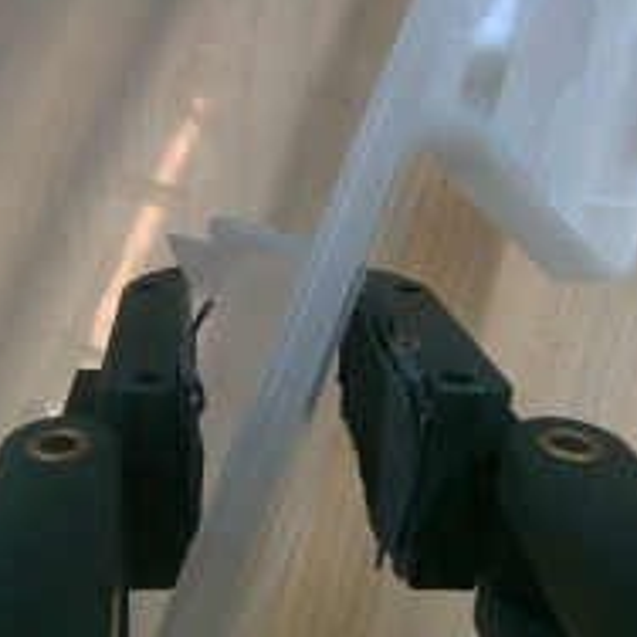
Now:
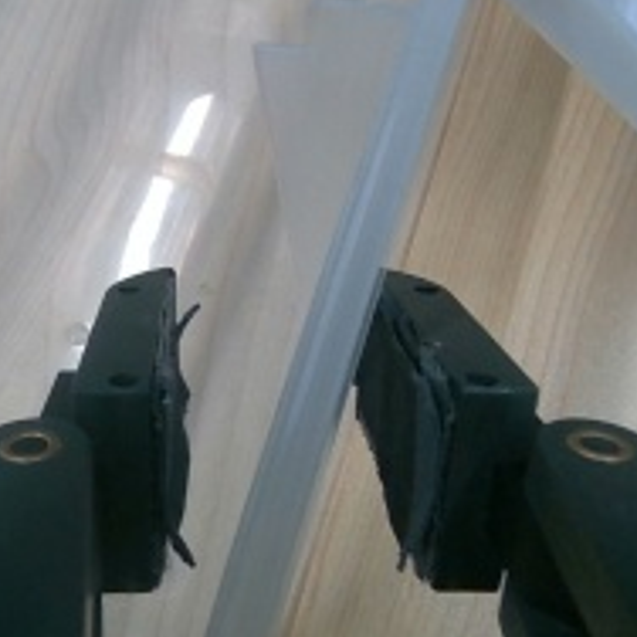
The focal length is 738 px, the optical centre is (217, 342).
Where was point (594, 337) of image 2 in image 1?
[635, 426]
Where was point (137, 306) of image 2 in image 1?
on the gripper
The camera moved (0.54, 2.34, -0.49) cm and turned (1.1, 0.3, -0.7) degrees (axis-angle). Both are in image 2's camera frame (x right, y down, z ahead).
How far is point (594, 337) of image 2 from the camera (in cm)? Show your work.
In image 1: (635, 426)
Lens distortion: small
Corrected for the turn = (635, 426) rotated by (-1.1, -0.3, 0.7) degrees = (630, 445)
Parallax in y = 445 - 337 = 108 px
Pixels from centre = 445 - 342 = 103 px
Depth = (focal length · move down - pixels from centre · move ahead) / parallax = (738 · 2.34 - 103 · (-0.49)) / 108 = (1726.92 - (-50.47)) / 108 = 1777.39 / 108 = 16.5 cm
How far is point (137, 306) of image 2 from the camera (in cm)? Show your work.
In image 1: it moves with the camera, so can't triangulate
Estimated depth ≈ 10.1 cm
